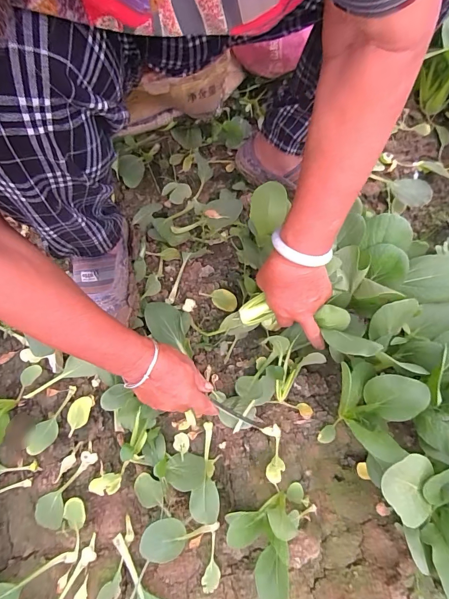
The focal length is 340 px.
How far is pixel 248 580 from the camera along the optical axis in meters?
0.455

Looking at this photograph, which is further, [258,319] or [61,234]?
[258,319]

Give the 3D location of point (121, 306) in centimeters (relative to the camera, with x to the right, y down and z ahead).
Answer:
(-15.7, 1.0, 51.9)

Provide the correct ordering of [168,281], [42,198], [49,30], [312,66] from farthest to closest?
[168,281] > [312,66] > [42,198] > [49,30]

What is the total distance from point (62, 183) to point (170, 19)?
5.81 inches

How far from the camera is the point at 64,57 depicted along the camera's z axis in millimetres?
207

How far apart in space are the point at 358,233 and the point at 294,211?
0.160 metres

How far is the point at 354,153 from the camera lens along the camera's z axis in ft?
1.086

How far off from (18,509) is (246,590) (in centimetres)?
32.3

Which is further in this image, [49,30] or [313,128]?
[313,128]

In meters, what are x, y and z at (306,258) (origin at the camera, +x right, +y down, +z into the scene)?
(0.094, -0.047, 0.395)

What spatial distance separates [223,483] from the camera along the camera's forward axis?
501 mm

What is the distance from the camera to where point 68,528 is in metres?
0.435

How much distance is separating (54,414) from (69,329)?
217 mm

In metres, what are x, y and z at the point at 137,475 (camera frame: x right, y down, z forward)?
(-0.125, 0.253, 0.493)

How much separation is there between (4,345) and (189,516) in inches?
14.79

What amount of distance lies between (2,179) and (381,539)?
0.604m

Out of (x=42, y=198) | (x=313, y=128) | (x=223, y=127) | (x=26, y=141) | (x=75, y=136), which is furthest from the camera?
(x=223, y=127)

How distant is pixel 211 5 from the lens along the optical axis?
0.794 ft

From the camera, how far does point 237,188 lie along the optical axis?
641mm

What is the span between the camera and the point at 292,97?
1.666 feet

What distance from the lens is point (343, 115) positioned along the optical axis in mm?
316

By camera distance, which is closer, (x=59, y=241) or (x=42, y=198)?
(x=42, y=198)
